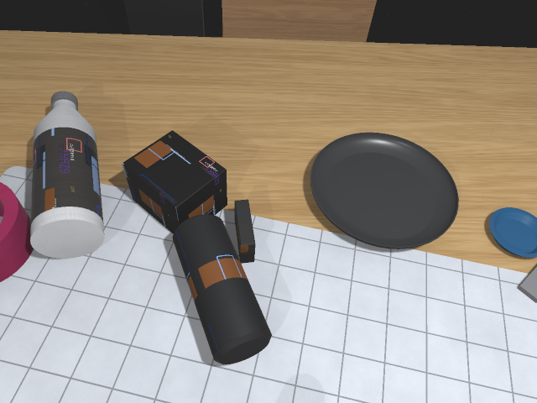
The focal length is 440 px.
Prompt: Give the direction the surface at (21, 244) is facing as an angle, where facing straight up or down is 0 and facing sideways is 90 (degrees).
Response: 90°

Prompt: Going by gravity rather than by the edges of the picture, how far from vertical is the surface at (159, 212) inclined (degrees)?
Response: 0°

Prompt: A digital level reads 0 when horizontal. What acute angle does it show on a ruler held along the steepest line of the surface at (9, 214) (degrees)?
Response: 0°

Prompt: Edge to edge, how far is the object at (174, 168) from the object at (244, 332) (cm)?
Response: 0.6 centimetres

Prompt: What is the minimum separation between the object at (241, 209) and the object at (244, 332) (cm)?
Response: 0.5 centimetres

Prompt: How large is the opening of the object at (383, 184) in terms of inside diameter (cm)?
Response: 16.7 centimetres

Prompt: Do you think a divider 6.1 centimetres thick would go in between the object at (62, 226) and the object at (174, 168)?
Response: Nope

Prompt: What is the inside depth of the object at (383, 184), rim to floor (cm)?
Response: 1.6 centimetres

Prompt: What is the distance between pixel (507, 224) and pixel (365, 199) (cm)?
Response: 16.3 centimetres

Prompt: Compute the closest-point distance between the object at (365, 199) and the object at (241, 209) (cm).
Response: 7.5 centimetres

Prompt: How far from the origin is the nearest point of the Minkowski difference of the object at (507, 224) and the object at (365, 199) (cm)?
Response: 4.0 centimetres

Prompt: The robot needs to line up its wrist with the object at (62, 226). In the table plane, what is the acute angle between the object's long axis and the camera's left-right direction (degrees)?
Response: 74°

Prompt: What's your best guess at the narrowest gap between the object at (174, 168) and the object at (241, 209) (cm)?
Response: 2.0 centimetres

